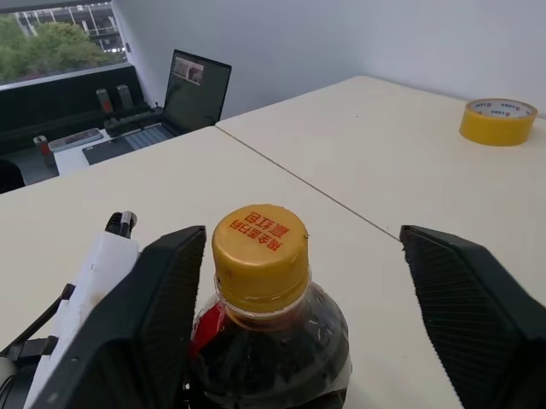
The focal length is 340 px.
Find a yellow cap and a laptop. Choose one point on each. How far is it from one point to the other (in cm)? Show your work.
Yellow cap: pixel (258, 240), depth ≈ 9.1 cm
Laptop: pixel (198, 78), depth ≈ 95.2 cm
Gap in the image plane ≈ 41.8 cm
Depth gap = 95.2 - 9.1 = 86.1 cm
Total distance = √(gap in the image plane² + depth gap²) = √(41.8² + 86.1²) = 95.7 cm
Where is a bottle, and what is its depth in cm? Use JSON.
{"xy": [270, 347], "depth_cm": 10.2}
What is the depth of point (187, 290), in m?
0.081
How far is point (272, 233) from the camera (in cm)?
9.3
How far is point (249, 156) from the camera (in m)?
0.549
